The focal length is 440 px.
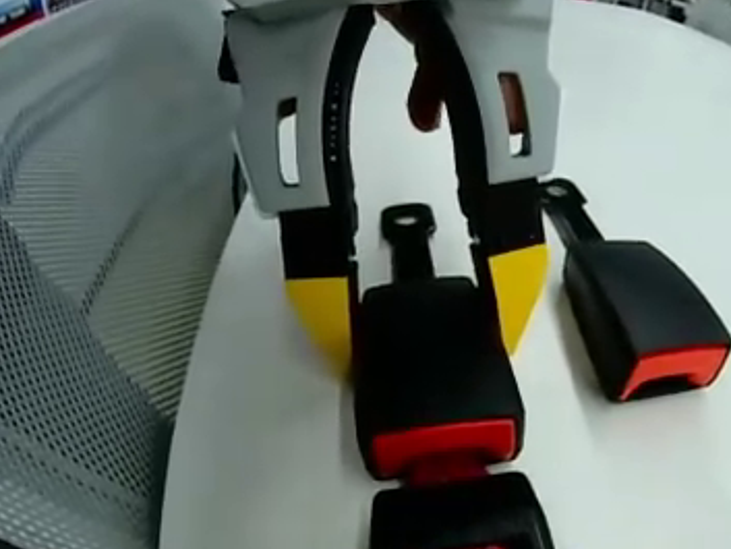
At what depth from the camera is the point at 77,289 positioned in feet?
0.58

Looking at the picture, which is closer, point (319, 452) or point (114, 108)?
point (319, 452)

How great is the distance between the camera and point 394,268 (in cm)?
21.1

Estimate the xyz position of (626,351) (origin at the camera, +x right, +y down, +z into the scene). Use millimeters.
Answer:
(89, 24, 129)

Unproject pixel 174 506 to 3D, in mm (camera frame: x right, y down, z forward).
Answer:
(-78, 83, 141)

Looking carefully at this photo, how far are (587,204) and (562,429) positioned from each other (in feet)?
0.51

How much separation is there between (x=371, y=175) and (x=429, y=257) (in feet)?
0.34

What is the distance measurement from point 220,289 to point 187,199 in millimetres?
93

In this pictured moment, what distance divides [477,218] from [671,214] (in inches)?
6.86

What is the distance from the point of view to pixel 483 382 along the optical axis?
129mm

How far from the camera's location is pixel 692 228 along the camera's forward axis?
214 millimetres

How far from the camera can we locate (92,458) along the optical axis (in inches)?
5.50

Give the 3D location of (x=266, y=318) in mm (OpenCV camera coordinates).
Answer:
(-48, 19, 205)

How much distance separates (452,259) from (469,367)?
3.52 inches

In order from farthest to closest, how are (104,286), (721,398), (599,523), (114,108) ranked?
(114,108), (104,286), (721,398), (599,523)

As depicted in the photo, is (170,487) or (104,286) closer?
(170,487)

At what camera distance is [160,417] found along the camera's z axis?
181 millimetres

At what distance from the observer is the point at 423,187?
0.27 m

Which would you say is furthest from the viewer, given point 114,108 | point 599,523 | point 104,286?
point 114,108

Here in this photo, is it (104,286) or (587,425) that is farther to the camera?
(104,286)

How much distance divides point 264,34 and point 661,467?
19.4 cm

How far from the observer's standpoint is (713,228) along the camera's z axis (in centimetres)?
21.2

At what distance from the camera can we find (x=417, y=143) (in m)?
0.32
